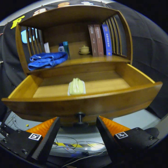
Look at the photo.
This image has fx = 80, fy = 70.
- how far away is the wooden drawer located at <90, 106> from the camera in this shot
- 14.5 centimetres
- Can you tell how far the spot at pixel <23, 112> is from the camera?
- 15.6 centimetres
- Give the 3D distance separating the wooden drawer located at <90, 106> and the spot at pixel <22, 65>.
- 37.4 centimetres
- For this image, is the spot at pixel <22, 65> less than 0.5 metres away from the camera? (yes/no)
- yes
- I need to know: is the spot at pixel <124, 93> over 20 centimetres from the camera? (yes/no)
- no
